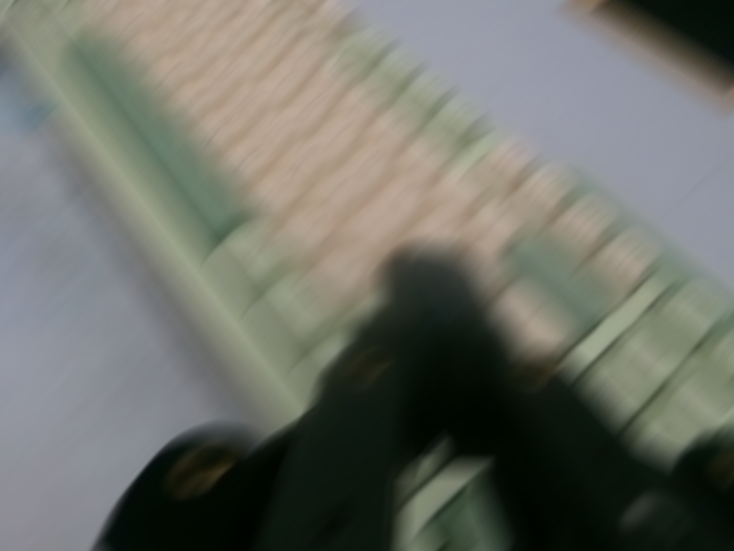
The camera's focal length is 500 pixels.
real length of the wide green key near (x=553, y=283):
3.5 cm
